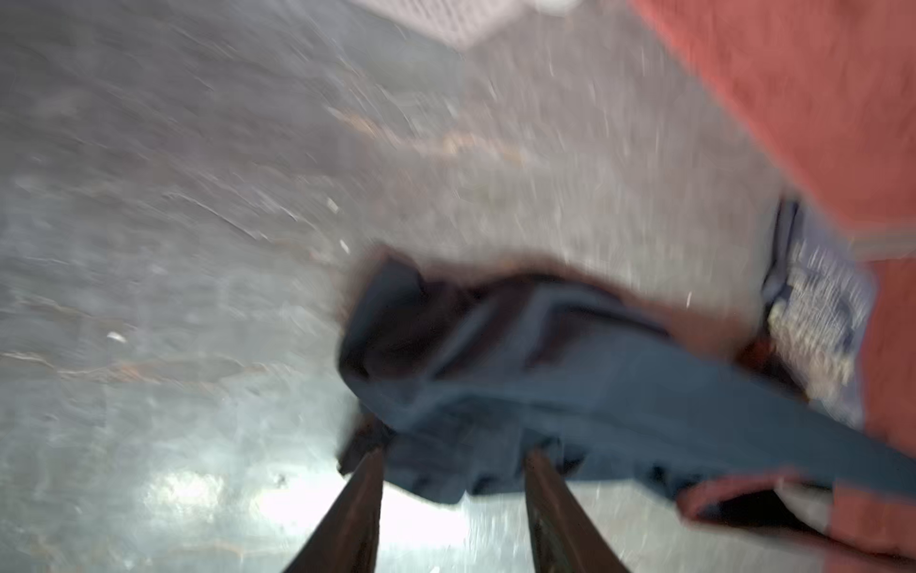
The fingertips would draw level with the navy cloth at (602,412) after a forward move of 13.8 centimetres.
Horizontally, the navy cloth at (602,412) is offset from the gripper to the right.
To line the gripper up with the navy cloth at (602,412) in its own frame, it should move 12.9 centimetres right and 12.8 centimetres down.
